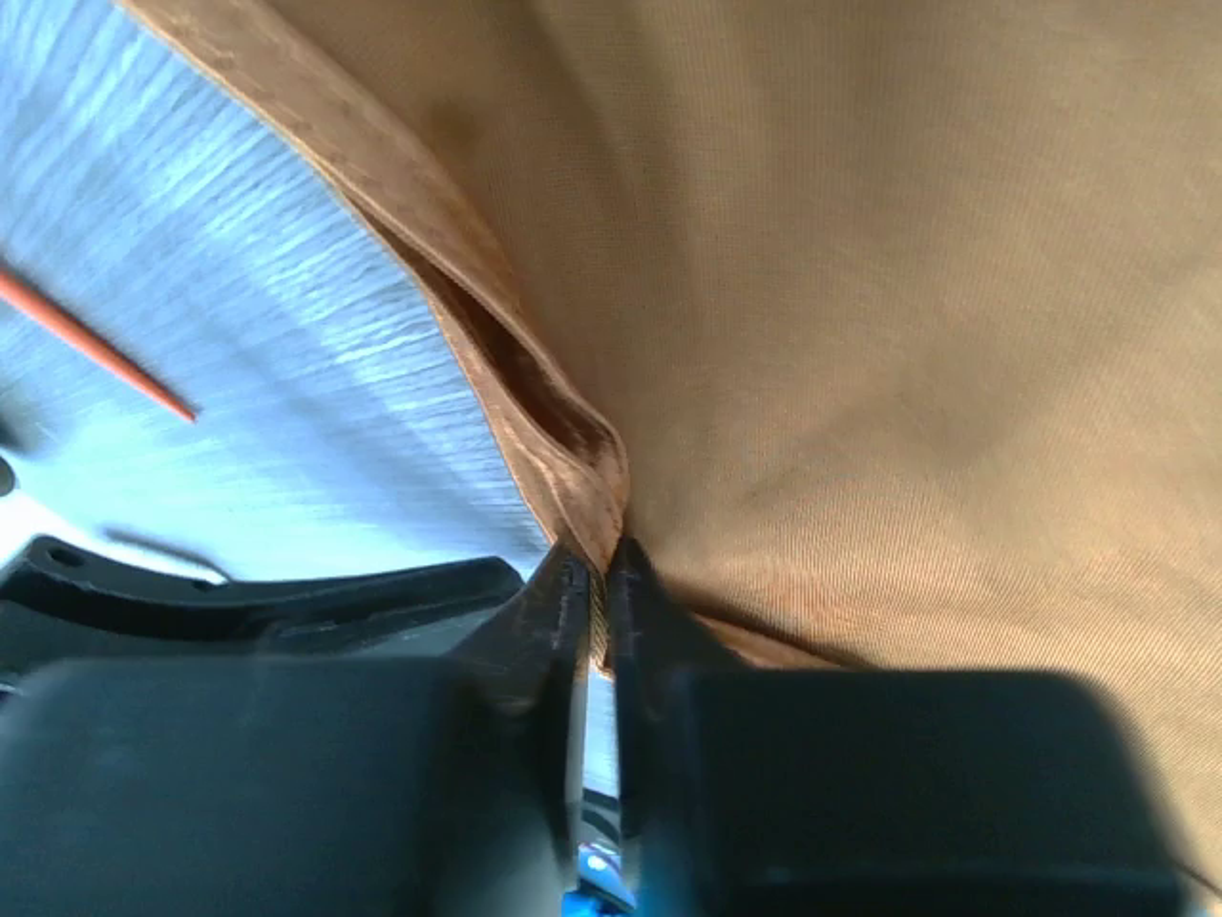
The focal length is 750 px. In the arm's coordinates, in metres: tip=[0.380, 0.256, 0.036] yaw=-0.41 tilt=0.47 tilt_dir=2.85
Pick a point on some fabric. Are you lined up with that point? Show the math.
Fabric: at (867, 268)
Going straight down, the gripper lands at: (614, 523)
Gap right in the image ≈ 0.030 m
Gap up in the image ≈ 0.067 m
Image right, in the arm's axes = (cos(yaw), sin(yaw)) = (cos(-0.41), sin(-0.41)) = (0.917, -0.399)
Image up, in the arm's axes = (-sin(yaw), cos(yaw)) = (0.399, 0.917)
Move = gap right * image right + gap up * image up = 0.030 * (0.917, -0.399) + 0.067 * (0.399, 0.917) = (0.054, 0.049) m
Goal = tip + move = (0.380, 0.256) + (0.054, 0.049) = (0.434, 0.305) m
Distance to move = sqrt(0.054^2 + 0.049^2) = 0.073 m
Lined up (within 0.02 m)? 0.073 >= 0.02, so no
